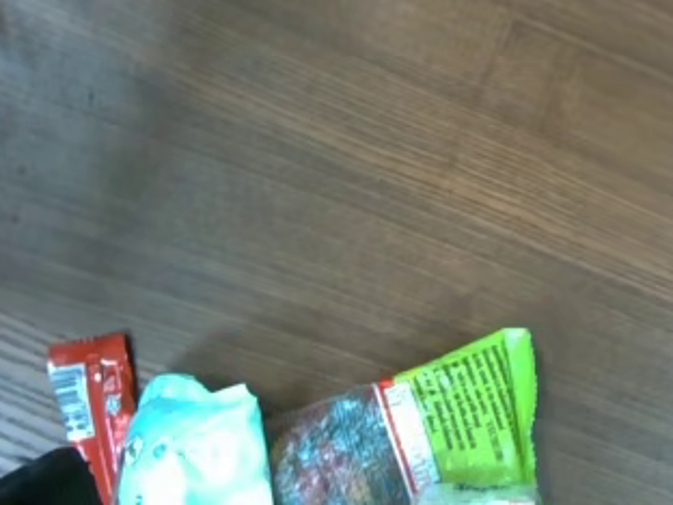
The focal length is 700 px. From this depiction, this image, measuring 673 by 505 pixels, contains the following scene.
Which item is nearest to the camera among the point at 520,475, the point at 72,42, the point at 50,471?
the point at 50,471

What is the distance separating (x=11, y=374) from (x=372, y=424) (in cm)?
16.1

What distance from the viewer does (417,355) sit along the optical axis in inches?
13.36

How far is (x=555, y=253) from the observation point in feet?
1.115

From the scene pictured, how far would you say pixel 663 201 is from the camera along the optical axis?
340mm

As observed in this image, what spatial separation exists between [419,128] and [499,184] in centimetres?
4.8

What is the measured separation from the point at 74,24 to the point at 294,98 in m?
0.102

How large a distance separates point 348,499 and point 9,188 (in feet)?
0.668

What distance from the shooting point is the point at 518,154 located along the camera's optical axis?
33.9cm

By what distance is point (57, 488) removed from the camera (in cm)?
9.4

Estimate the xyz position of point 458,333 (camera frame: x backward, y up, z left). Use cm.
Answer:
(-33.9, -4.0, -6.0)

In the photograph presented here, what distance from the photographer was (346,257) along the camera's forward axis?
0.338 m

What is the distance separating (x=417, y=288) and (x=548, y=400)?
0.088 m

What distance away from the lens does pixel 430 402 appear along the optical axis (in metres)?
0.311

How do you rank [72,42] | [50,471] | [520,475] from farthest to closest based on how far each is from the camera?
[72,42], [520,475], [50,471]

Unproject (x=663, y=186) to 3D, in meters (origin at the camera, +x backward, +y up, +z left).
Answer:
(-0.340, 0.034, -0.169)

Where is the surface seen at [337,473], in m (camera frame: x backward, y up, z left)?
(-0.313, -0.097, -0.002)

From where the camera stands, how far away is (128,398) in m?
0.333

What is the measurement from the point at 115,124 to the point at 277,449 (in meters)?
0.164

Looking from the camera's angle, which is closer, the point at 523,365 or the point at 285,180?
the point at 523,365

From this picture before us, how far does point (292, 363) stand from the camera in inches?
13.33

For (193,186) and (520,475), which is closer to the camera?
(520,475)

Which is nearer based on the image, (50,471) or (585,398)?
(50,471)
